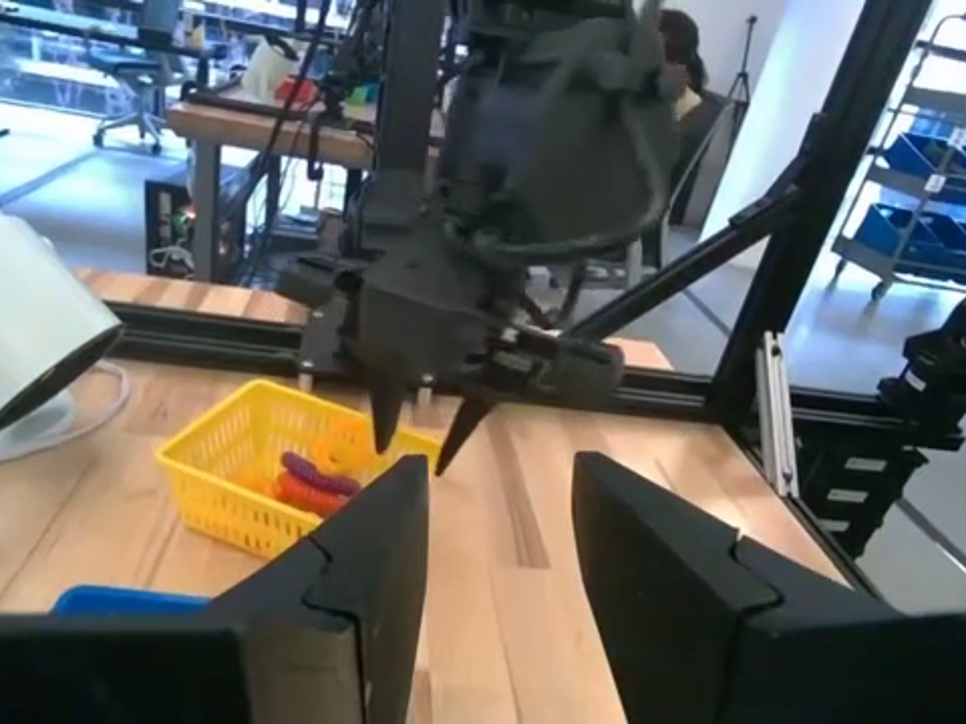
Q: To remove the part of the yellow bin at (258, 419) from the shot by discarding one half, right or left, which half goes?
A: Left.
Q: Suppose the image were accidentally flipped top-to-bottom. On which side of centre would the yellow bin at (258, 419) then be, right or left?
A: Left.
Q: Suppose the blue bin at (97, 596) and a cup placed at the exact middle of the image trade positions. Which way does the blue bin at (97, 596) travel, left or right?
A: Right.
